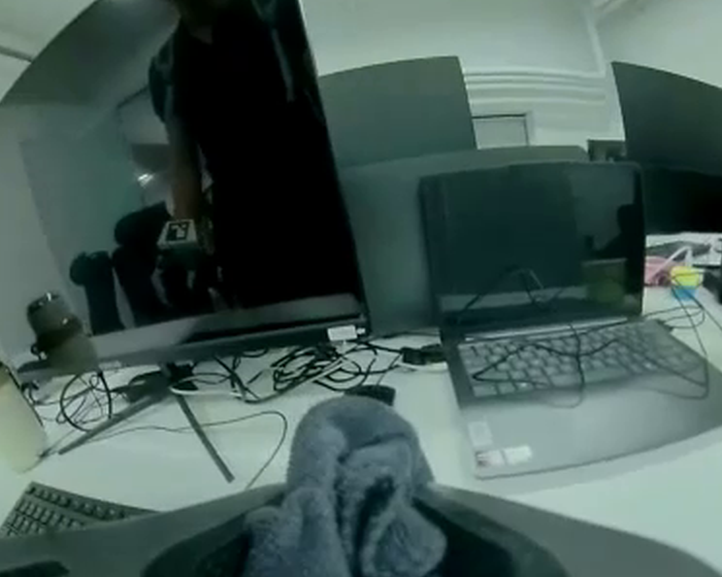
How far off is the bunched grey cloth from whoever took this picture? About 75 mm.
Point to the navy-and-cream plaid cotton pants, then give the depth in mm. No navy-and-cream plaid cotton pants in view, so I can't say.
